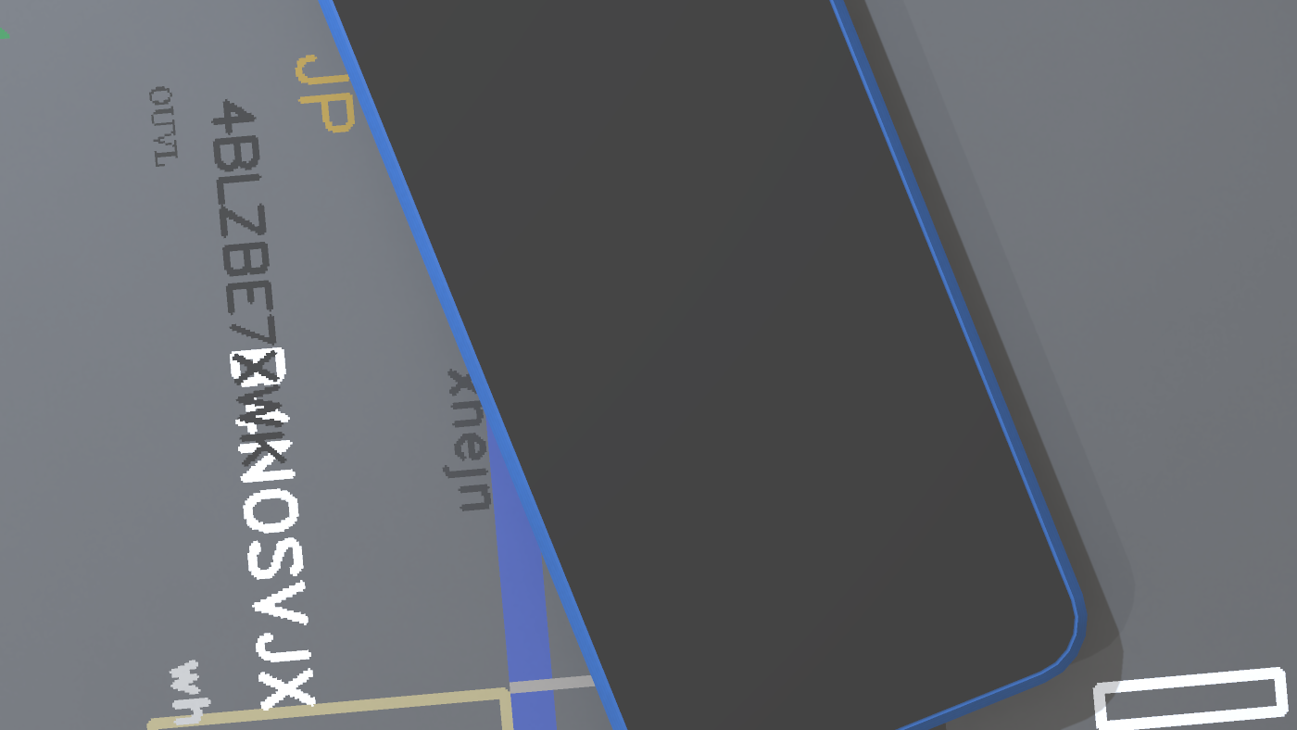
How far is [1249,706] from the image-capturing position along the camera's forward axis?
43.1 cm

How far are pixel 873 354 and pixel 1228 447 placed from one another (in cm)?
5.4

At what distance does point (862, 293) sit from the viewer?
42.2 cm

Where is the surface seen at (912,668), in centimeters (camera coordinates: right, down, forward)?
(3.7, 4.3, 42.2)

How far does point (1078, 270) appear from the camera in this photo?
43.0 centimetres

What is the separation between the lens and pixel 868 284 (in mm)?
422

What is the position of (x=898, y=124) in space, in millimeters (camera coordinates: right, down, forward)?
(36, -34, 430)

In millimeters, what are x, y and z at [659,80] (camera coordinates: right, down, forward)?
(1, -40, 422)

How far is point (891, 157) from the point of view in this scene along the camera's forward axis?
1.384 ft

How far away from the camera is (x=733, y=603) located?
42.2 cm

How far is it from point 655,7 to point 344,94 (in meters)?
0.047

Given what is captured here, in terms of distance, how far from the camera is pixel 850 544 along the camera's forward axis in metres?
0.422

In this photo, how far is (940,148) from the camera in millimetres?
430

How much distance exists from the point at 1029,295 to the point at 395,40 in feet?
0.318

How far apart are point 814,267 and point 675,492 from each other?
3.7 centimetres

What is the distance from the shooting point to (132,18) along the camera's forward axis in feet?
1.411
